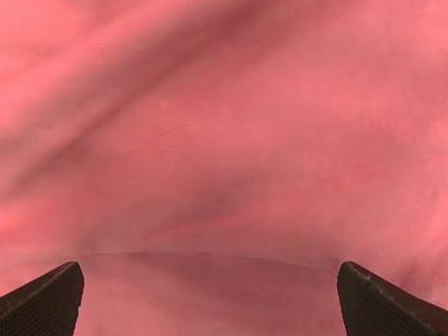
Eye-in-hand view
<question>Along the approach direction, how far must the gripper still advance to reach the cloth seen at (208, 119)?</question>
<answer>1.5 in</answer>
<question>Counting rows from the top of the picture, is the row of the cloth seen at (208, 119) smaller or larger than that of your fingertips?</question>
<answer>smaller</answer>
